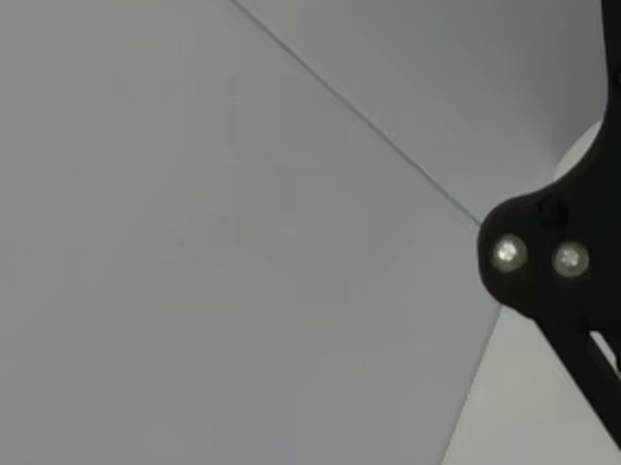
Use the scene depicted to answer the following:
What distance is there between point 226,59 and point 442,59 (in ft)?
0.353

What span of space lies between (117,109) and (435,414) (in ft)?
0.588

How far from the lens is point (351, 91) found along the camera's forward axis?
559 mm

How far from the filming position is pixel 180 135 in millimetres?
516

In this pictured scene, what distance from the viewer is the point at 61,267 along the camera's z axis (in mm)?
482

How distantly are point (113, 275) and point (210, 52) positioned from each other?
101 millimetres

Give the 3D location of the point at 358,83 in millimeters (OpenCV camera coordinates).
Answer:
(20, -64, 561)

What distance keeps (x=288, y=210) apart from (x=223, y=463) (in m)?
0.105

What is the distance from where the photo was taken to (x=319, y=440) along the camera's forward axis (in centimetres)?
51.7

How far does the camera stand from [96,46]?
0.507 metres

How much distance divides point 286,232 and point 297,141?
3.9 cm

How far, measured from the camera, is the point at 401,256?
0.556 m

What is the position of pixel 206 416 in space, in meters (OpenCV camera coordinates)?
(-0.039, 0.069, 0.496)

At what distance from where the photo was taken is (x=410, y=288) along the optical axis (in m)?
0.554

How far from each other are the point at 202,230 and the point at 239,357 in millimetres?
51

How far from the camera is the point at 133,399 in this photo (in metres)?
0.484

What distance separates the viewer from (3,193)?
47.7 cm

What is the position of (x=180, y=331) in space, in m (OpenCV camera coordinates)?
(-0.048, 0.037, 0.498)
